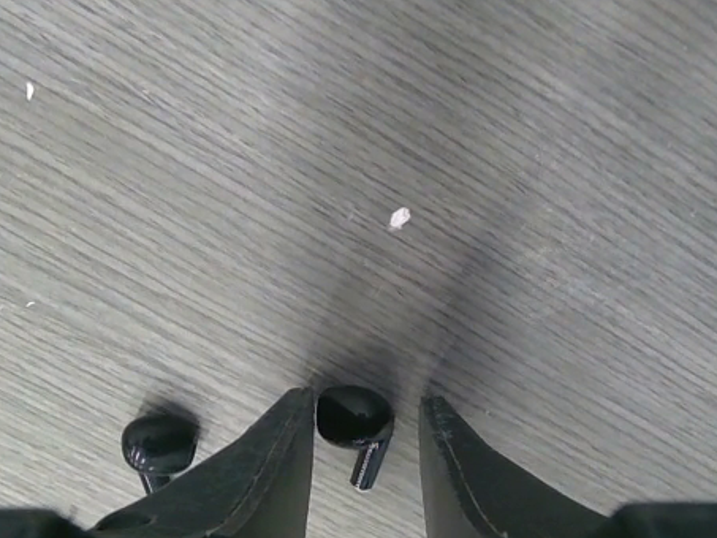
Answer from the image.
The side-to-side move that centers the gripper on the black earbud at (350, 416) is 0.003 m left.
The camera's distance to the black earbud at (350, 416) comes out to 0.144 m.
